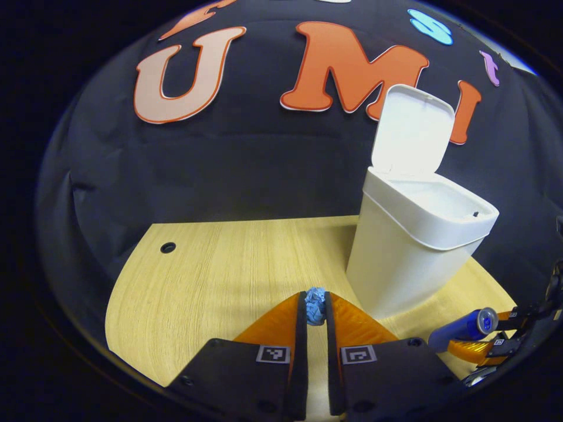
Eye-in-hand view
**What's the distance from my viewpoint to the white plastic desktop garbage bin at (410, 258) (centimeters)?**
I'd say 20.2 centimeters.

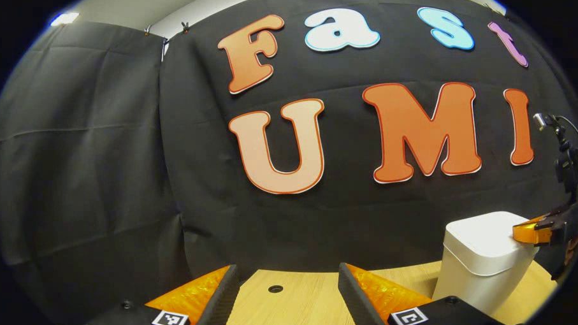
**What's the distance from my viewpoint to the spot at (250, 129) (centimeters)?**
I'd say 72.9 centimeters.

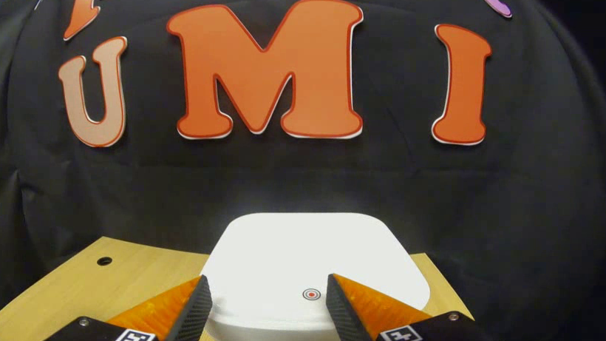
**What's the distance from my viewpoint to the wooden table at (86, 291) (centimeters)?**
I'd say 31.4 centimeters.

